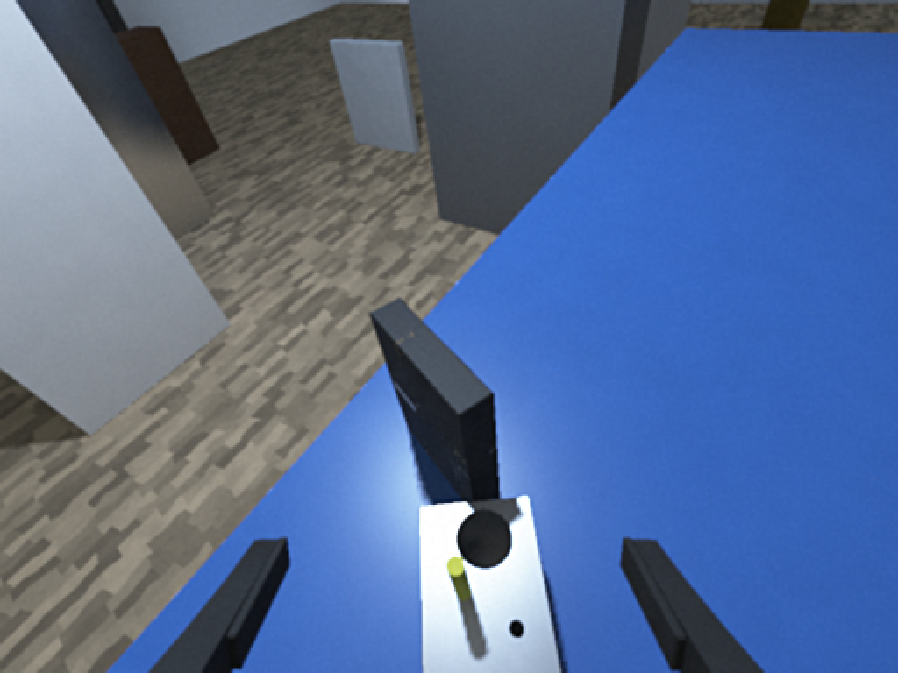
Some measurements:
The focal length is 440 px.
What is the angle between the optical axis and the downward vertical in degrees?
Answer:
44
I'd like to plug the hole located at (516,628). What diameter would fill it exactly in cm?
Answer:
0.8
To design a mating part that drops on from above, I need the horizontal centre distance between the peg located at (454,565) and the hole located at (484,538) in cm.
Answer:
2.9
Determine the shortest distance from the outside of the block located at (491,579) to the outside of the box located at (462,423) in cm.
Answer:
1.3
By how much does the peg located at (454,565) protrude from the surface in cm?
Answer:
4.4
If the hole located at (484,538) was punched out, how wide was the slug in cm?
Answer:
3.2
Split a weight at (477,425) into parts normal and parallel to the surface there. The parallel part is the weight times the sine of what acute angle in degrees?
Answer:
90
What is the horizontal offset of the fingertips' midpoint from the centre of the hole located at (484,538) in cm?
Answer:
4.2
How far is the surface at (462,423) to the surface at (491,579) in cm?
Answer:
8.4
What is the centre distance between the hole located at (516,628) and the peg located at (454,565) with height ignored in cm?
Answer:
3.1
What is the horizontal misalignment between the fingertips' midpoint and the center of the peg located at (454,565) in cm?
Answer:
1.7
